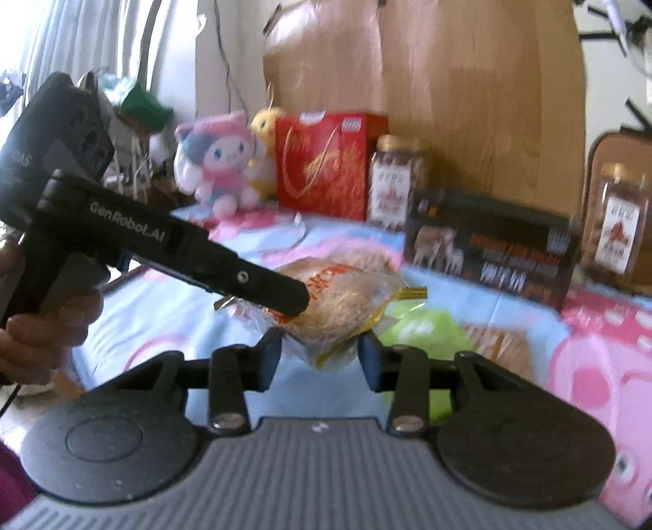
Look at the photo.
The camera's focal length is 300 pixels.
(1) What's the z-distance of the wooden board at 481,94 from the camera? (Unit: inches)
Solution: about 16.5 in
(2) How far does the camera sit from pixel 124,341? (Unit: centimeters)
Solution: about 21.4 cm
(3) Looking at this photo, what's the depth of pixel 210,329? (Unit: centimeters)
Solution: about 23.4 cm
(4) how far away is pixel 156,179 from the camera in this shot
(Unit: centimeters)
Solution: about 75.6 cm
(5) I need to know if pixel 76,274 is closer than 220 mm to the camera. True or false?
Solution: true
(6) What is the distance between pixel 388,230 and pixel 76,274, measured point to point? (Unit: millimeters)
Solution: about 433 mm
